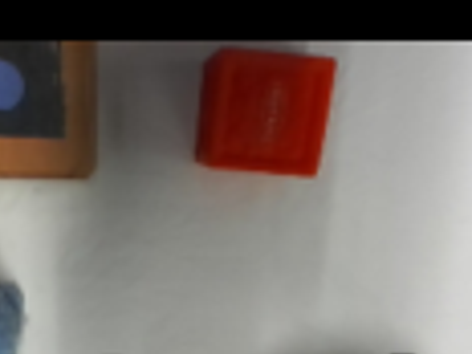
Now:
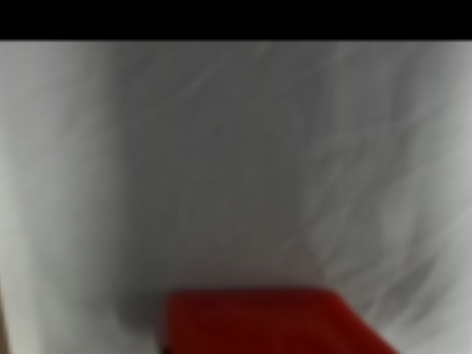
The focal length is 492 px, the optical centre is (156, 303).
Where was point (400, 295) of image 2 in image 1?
hidden
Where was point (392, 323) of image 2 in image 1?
hidden
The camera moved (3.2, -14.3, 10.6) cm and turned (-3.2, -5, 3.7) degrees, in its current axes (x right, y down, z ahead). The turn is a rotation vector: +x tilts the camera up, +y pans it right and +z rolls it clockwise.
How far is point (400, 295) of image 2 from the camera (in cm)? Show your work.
Match in image 1: hidden, so can't triangulate
Depth ~ 16.1 cm
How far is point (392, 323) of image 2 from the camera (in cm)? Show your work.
Match in image 1: hidden, so can't triangulate
Depth ~ 16.4 cm
